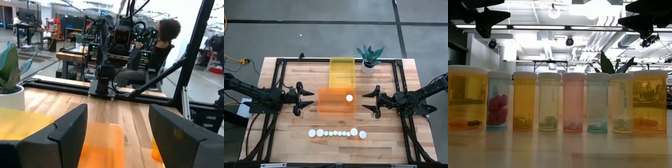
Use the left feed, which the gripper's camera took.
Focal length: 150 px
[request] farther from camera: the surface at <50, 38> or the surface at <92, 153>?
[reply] The surface at <50, 38>, I'd say.
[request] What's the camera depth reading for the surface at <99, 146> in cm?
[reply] About 42.4 centimetres from the camera.
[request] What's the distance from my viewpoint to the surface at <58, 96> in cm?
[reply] About 68.8 centimetres from the camera.
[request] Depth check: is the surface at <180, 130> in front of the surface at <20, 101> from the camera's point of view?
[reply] Yes.
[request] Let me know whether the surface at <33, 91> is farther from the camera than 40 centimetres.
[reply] Yes.
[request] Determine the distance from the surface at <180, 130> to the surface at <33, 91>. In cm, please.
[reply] 74.9 centimetres
